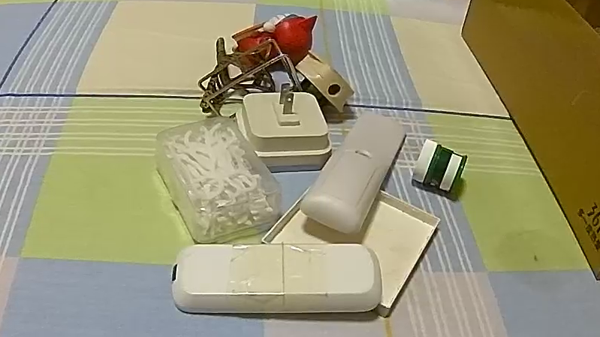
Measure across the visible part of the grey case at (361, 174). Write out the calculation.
True size: about 4.0 cm
Opposite edges: (329, 158), (383, 185)
Size in pixels = sqrt((383 - 329)^2 + (185 - 158)^2) = 60 px
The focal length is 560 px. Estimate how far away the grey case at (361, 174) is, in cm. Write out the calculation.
Depth = focal length * true size / size in pixels = 560 * 4.0 / 60 = 37.3 cm
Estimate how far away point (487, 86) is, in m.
0.511
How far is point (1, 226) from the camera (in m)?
0.329
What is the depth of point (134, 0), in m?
0.540
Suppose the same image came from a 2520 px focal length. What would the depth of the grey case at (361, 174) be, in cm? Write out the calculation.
Depth = focal length * true size / size in pixels = 2520 * 4.0 / 60 = 168.0 cm
